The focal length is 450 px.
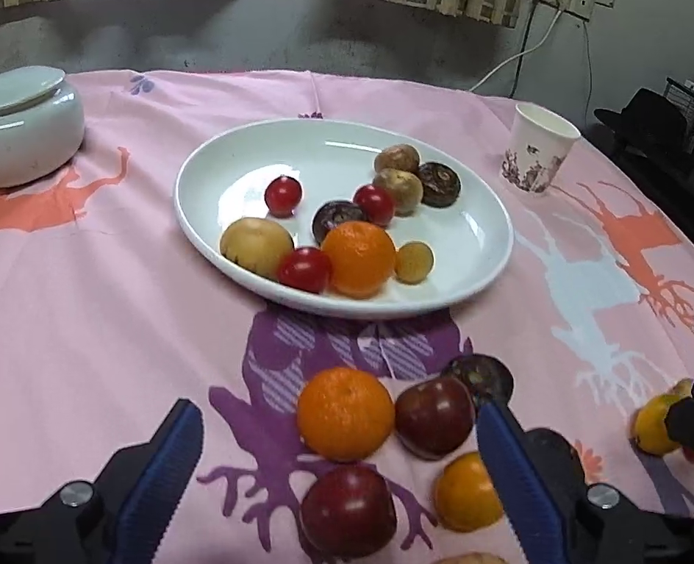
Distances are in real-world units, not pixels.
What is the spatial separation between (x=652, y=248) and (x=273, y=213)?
37.7cm

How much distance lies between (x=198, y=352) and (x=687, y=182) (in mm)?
1166

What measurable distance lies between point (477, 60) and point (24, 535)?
4.071 ft

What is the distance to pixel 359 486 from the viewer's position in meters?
0.17

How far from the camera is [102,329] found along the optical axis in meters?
0.23

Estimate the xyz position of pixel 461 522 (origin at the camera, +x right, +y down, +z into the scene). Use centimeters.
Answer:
(5.1, 10.7, 17.6)

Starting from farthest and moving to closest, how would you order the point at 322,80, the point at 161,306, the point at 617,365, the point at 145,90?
the point at 322,80 → the point at 145,90 → the point at 617,365 → the point at 161,306

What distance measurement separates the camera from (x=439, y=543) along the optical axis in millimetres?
181

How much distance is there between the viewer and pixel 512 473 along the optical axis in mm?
85

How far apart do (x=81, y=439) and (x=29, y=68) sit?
13.98 inches

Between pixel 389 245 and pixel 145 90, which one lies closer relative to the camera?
pixel 389 245

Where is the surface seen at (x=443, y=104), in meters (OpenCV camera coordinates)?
(0.132, -0.242, 0.574)

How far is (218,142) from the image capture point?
35.9 cm

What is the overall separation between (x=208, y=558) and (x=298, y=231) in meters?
0.23

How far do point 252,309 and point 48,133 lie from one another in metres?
0.26

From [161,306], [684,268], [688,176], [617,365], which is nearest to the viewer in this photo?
[161,306]

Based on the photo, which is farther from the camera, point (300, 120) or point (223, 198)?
point (300, 120)

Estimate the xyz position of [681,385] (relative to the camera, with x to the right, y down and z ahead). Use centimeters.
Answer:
(24.5, 7.5, 25.7)

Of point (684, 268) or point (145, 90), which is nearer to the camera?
point (684, 268)

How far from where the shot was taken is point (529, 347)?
286 millimetres

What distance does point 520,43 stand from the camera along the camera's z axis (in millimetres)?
1022

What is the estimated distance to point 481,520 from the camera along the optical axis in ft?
0.57

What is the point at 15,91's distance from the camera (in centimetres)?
28.6
